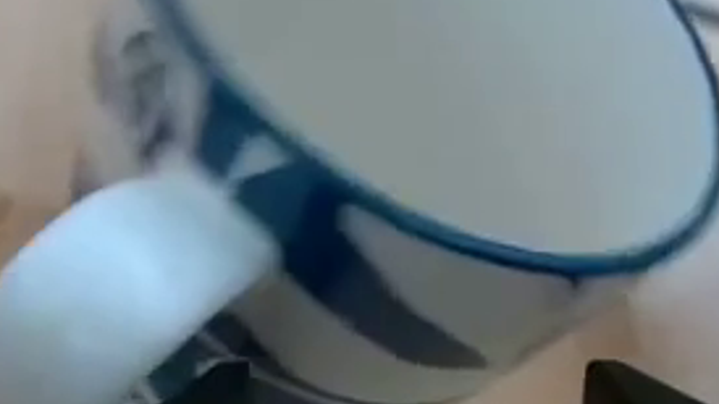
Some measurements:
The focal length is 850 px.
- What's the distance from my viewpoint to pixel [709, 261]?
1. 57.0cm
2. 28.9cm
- 2
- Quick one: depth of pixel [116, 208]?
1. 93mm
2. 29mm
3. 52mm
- 1
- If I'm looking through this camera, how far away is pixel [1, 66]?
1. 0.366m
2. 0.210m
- 2
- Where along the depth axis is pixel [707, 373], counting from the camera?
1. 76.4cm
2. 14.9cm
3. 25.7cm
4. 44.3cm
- 3
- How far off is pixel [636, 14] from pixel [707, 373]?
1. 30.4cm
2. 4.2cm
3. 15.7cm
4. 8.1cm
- 3
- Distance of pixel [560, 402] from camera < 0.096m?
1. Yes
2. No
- 2
